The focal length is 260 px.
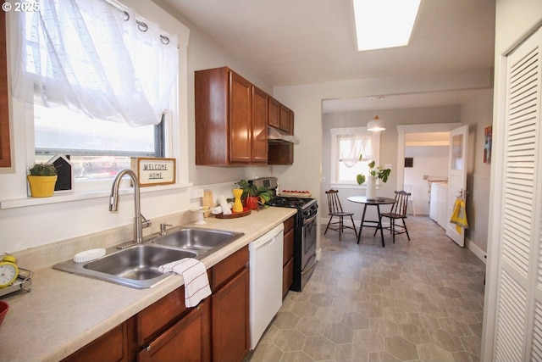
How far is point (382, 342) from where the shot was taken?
196 centimetres

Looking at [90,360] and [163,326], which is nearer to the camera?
[90,360]

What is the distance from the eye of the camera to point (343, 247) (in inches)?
163

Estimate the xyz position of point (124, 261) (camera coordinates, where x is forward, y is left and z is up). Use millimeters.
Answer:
(1383, 787, -431)

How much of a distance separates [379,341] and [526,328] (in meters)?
0.98

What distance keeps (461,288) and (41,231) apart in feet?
11.8

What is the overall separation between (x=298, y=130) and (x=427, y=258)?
2588mm

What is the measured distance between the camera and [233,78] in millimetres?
2086

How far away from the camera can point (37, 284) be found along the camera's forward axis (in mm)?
1007

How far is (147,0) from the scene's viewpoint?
5.45 ft

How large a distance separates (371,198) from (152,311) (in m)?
4.12

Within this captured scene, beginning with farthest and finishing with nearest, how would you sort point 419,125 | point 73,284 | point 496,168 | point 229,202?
1. point 419,125
2. point 229,202
3. point 496,168
4. point 73,284

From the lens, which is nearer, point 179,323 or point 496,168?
point 179,323

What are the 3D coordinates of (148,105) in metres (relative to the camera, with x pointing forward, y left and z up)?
(1.55, 0.74, 0.45)

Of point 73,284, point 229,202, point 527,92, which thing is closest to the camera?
point 73,284

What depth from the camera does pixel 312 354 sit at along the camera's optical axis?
1.82m

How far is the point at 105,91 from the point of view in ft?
4.36

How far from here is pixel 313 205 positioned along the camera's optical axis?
3096mm

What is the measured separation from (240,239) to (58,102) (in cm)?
114

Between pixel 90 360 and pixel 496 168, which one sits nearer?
pixel 90 360

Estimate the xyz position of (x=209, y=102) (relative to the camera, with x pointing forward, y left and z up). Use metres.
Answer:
(2.09, 0.50, 0.64)

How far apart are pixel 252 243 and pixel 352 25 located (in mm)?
1635

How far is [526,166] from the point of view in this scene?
4.15 feet
